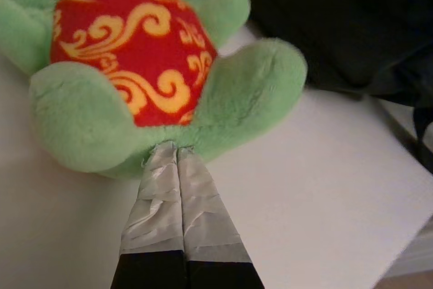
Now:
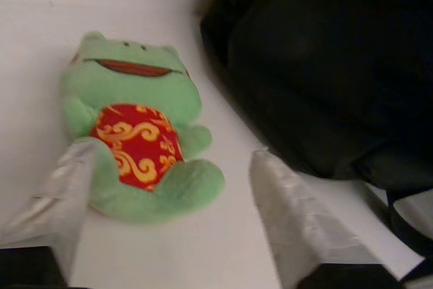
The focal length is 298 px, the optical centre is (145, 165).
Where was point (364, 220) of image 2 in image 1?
[393, 147]
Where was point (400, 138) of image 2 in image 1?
out of view
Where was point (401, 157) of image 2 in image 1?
out of view
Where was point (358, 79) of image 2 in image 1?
out of view
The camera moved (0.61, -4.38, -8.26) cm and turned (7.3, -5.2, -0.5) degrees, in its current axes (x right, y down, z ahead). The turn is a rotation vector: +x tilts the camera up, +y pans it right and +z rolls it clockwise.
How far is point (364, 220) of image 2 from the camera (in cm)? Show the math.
In image 1: (393, 147)
Lens distortion: small
Corrected for the turn = (393, 147) rotated by (-7.3, 5.2, 0.5) degrees = (443, 188)
Shift in x = 443 − 364 = 79 px
Pixels from centre = 443 − 145 = 298 px
Depth = (focal length × move right − pixels from centre × move ahead) ÷ shift = (298 × 0.61 − 298 × (-8.26)) ÷ 79 = (181.78 − (-2461.48)) ÷ 79 = 2643.26 ÷ 79 = 33.5 cm
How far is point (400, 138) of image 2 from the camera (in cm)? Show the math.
In image 1: out of view, so can't triangulate
Depth ≈ 29.7 cm
